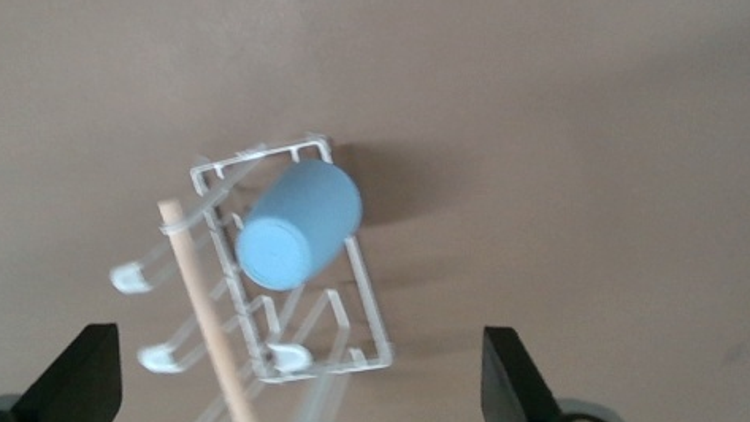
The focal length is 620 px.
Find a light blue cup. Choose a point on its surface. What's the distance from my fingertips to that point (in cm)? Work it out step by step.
Where the fingertips would meet: at (301, 363), depth ≈ 16.4 cm
Light blue cup: at (297, 227), depth ≈ 40.5 cm
Ahead = object depth - fingertip depth = 40.5 - 16.4 = 24.1 cm
Right of the fingertips ≈ -1.7 cm
Down from the fingertips ≈ 0.2 cm
Total distance = sqrt(ahead^2 + right^2 + down^2) = sqrt(24.1^2 + (-1.7)^2 + 0.2^2) = 24.2 cm
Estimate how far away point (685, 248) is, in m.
0.513
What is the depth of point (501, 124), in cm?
52.2
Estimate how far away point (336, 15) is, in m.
0.530
